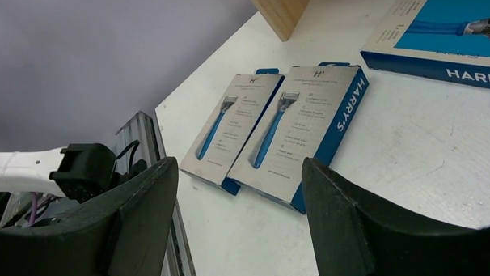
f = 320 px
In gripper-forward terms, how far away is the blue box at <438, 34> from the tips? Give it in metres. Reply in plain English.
The gripper's remaining advance to be level with the blue box at <438, 34> is 0.212 m.
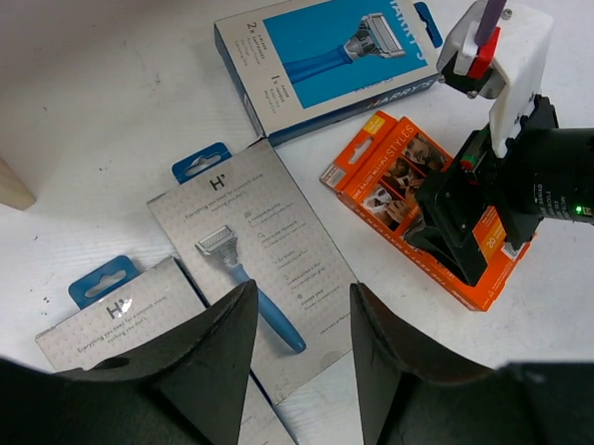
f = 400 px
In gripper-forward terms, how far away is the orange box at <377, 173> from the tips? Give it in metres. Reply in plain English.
The gripper's remaining advance to be level with the orange box at <377, 173> is 0.195 m.
